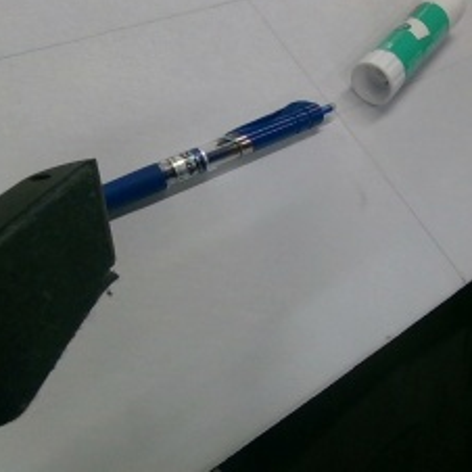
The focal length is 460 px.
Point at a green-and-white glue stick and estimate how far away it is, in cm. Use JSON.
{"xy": [387, 67], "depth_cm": 23.0}
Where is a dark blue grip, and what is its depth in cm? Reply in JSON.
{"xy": [140, 184], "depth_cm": 18.5}
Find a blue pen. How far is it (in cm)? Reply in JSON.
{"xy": [297, 118], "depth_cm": 22.1}
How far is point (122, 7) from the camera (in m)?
0.237
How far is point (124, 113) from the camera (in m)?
0.209
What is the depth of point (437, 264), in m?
0.214
